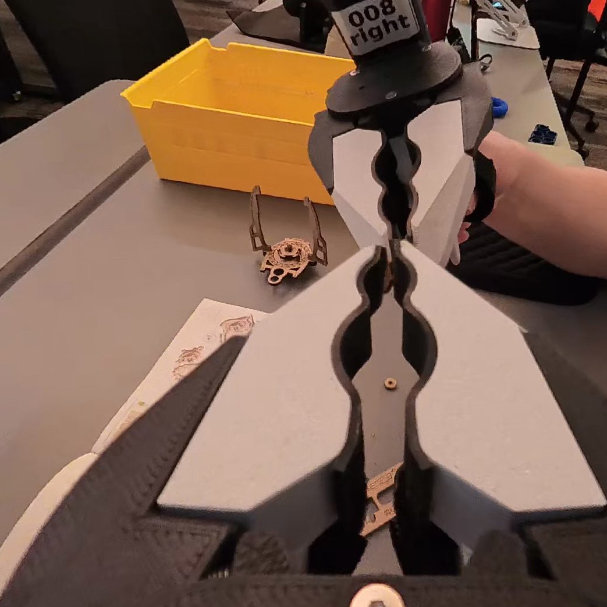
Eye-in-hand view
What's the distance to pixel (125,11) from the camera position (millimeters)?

Roughly 1038 millimeters.

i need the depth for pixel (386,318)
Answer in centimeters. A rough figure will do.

Around 42 centimeters.

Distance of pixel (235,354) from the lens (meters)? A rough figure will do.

Roughly 0.10 meters from the viewpoint.

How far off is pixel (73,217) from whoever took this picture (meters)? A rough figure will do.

About 0.54 meters from the camera.

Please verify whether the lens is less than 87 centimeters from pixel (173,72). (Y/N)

Y

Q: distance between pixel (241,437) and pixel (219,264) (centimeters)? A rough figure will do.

roughly 42 centimeters

